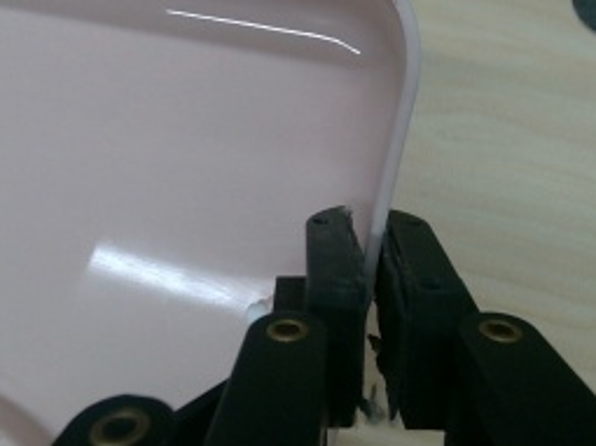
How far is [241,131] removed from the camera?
17.7 cm

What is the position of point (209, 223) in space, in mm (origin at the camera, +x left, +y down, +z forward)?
(31, 0, 179)

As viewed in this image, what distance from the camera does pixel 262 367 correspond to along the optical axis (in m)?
0.067

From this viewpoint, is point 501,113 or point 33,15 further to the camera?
point 501,113

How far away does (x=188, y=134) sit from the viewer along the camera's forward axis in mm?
181

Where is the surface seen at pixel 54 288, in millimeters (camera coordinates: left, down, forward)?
(91, 24, 193)

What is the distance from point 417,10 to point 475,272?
13.2 cm

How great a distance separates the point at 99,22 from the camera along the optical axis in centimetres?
18.8

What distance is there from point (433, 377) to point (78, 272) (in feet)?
0.496

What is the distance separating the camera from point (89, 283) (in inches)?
7.45

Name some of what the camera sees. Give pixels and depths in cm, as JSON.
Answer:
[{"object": "open lid", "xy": [54, 173], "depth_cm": 19.5}]

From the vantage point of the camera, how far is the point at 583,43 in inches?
9.09

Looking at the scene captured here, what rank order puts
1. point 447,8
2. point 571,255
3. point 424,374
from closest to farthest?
point 424,374 → point 571,255 → point 447,8

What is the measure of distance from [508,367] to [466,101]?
0.195 metres

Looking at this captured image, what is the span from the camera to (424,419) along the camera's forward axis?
8.2 centimetres

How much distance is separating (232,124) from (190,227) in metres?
0.039

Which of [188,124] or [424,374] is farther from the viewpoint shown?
[188,124]

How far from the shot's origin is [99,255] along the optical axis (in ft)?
0.620
